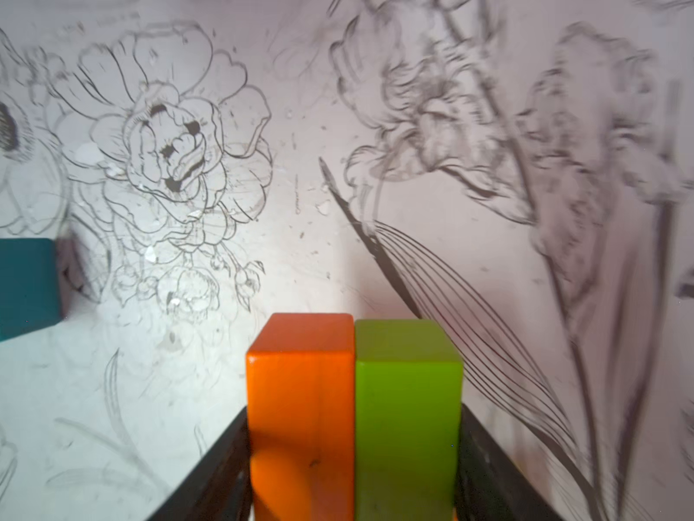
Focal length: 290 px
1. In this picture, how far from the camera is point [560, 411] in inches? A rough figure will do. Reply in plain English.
I'd estimate 7 inches.
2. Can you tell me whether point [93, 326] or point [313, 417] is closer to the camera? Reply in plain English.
Point [313, 417] is the nearer one.
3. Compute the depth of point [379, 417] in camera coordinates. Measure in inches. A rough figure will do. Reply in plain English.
Close to 3 inches.
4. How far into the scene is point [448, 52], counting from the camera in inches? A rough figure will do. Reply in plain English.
Around 6 inches.
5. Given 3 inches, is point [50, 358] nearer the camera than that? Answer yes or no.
No.
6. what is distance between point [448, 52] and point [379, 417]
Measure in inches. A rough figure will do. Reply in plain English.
roughly 6 inches
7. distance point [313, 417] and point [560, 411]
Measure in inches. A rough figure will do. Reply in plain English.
Straight line: 6 inches.
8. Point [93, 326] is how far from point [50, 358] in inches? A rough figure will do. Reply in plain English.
Straight line: 1 inch.
